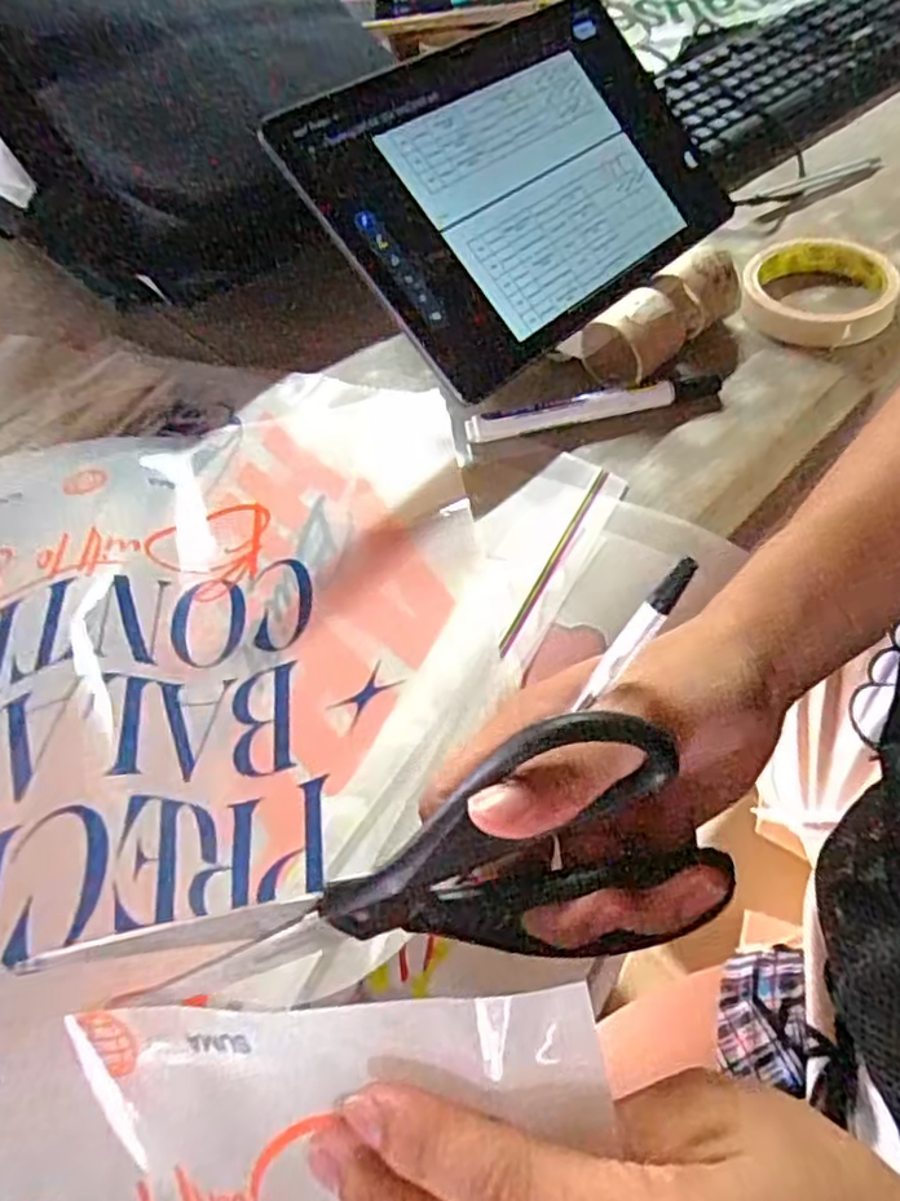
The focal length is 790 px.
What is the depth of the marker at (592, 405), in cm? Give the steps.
Opposite edges: (464, 434), (721, 380)
Physical size parallel to the image plane ~ 14.3 cm
Apparent size = sqrt((721 - 464)**2 + (434 - 380)**2) = 263 px
Depth = focal length * physical size / apparent size = 790 * 14.3 / 263 = 43.0 cm
